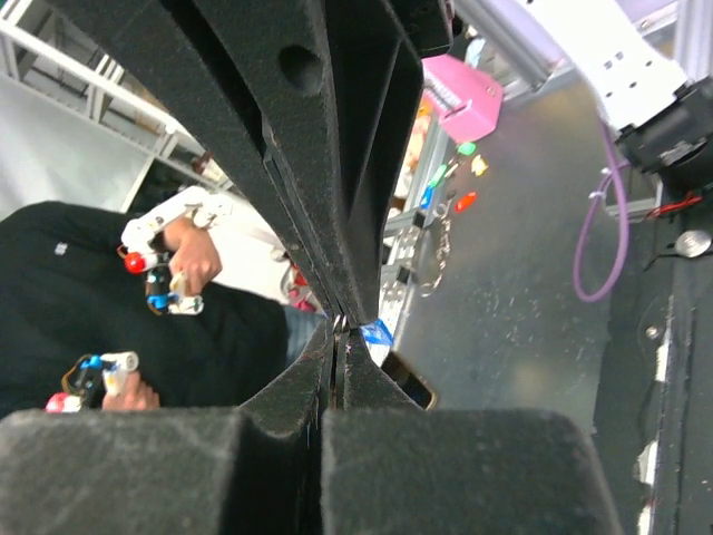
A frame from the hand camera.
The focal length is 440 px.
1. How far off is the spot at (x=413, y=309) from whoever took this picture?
approximately 78.3 centimeters
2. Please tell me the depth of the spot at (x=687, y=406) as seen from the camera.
approximately 40.2 centimeters
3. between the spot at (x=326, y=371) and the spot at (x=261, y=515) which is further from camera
the spot at (x=326, y=371)
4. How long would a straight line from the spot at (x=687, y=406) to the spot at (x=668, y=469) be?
approximately 6.1 centimeters
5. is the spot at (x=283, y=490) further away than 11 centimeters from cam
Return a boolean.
false
